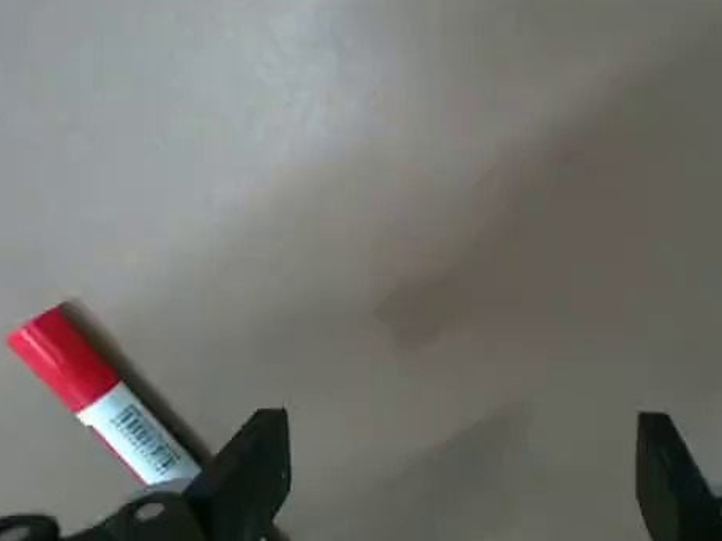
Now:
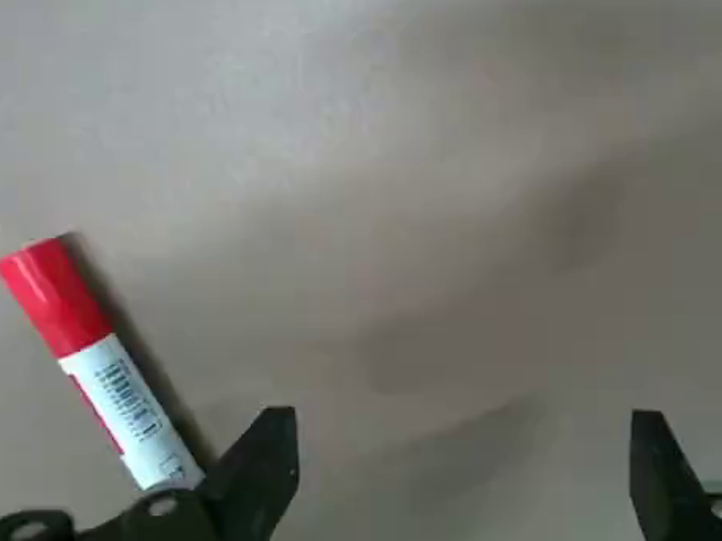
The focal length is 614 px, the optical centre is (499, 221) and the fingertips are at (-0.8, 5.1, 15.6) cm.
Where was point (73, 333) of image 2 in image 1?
[85, 389]
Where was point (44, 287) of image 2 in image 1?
[52, 353]
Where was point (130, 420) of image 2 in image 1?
[148, 457]
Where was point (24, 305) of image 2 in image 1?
[35, 370]
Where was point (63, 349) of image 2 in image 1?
[78, 403]
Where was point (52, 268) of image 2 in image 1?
[57, 336]
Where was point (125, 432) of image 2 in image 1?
[146, 468]
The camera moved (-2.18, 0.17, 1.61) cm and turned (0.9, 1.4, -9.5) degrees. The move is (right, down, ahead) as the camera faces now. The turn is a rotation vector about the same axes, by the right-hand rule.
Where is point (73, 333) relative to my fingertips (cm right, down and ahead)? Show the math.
Match in image 1: (85, 389)
Lens distortion: small
Without the rotation = (85, 389) rotated by (-0.9, -1.4, 9.5) degrees = (38, 329)
Parallax in x = 38 - 73 = -35 px
Pixels from centre = 38 - 499 = -461 px
Depth = (focal length * move right - pixels from centre * move ahead) / parallax = (614 * (-2.18) - (-461) * 1.61) / (-35) = (-1338.52 - (-742.21)) / (-35) = -596.31 / (-35) = 17.0 cm
Right of the camera ≈ -11.9 cm
Down from the camera ≈ 3.2 cm
Offset = (right, down, depth) - fingertips = (-11.9, 3.2, 17.0) - (-0.8, 5.1, 15.6) = (-11.1, -1.9, 1.4) cm
Would the fingertips close on that exact spot? no
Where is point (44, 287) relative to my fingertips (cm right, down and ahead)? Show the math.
Match in image 1: (52, 353)
Lens distortion: small
Without the rotation = (52, 353) rotated by (-0.9, -1.4, 9.5) degrees = (11, 287)
Parallax in x = 11 - 44 = -33 px
Pixels from centre = 11 - 499 = -488 px
Depth = (focal length * move right - pixels from centre * move ahead) / parallax = (614 * (-2.18) - (-488) * 1.61) / (-33) = (-1338.52 - (-785.68)) / (-33) = -552.84 / (-33) = 16.8 cm
Right of the camera ≈ -12.6 cm
Down from the camera ≈ 1.8 cm
Offset = (right, down, depth) - fingertips = (-12.6, 1.8, 16.8) - (-0.8, 5.1, 15.6) = (-11.8, -3.3, 1.2) cm
Would the fingertips close on that exact spot? no
